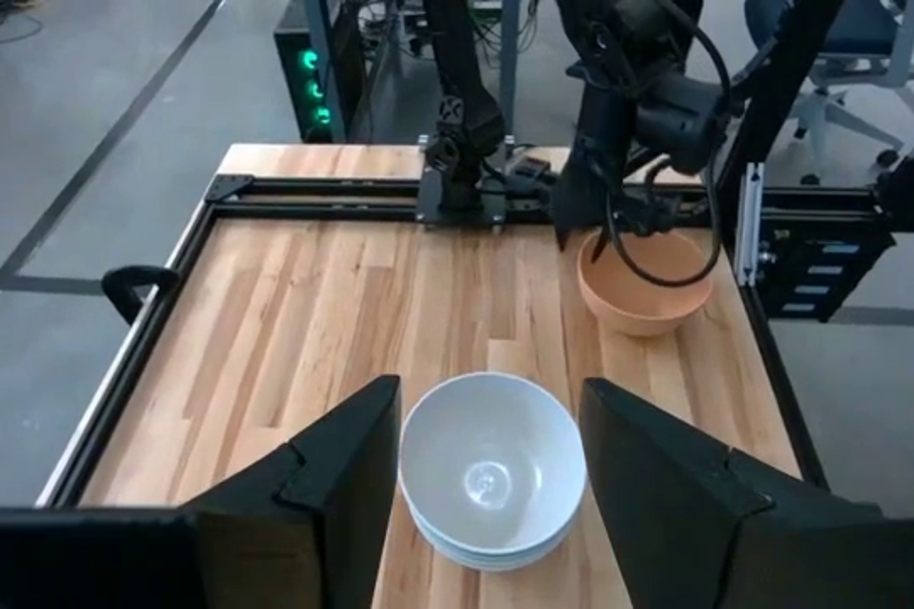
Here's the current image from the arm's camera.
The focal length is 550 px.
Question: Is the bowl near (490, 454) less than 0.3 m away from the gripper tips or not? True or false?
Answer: False.

